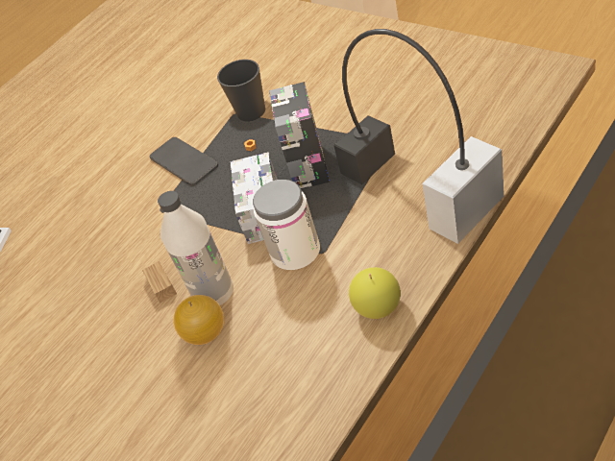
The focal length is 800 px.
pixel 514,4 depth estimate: 9.6 ft
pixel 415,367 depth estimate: 6.6 ft
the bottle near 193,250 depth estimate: 3.8 ft
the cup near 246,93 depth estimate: 4.9 ft
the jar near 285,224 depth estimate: 3.9 ft
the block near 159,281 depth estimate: 4.2 ft
